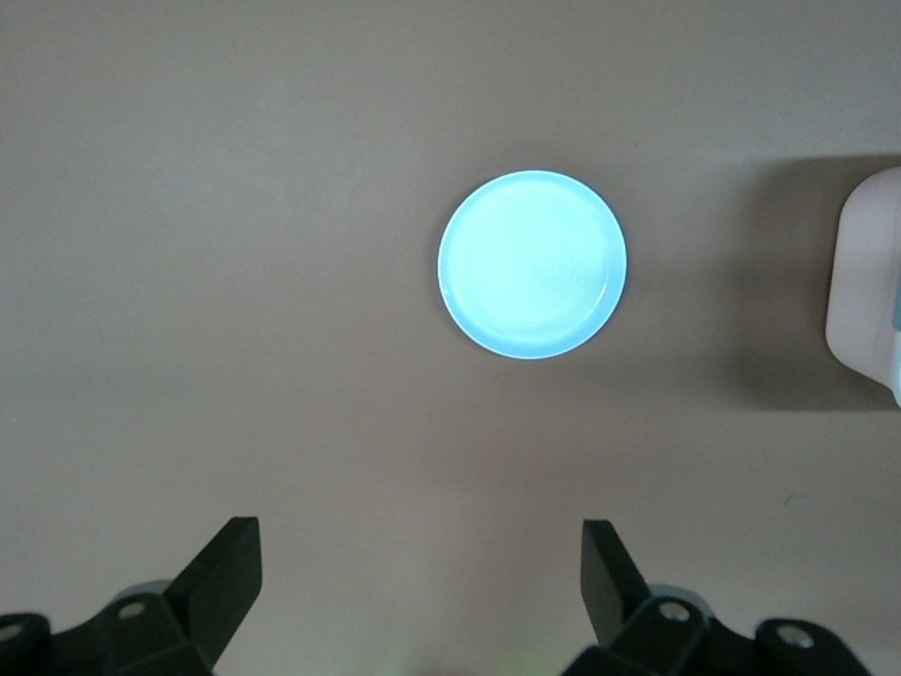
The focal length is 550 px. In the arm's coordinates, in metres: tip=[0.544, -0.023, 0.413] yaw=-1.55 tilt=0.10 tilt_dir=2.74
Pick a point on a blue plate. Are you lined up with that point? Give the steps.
Blue plate: at (532, 247)
Where the gripper would land: (462, 330)
Error right in the picture ≈ 0.074 m
Error up in the picture ≈ 0.084 m
Picture right, in the arm's axes = (cos(yaw), sin(yaw)) = (cos(-1.55), sin(-1.55)) = (0.021, -1.000)
Picture up, in the arm's axes = (-sin(yaw), cos(yaw)) = (1.000, 0.021)
Move = error right × picture right + error up × picture up = 0.074 × (0.021, -1.000) + 0.084 × (1.000, 0.021) = (0.086, -0.072) m
Goal = tip + move = (0.544, -0.023) + (0.086, -0.072) = (0.630, -0.095) m
Length of the move = √(0.086² + (-0.072)²) = 0.112 m
Lined up (within 0.02 m)? 0.112 ≥ 0.02, so no
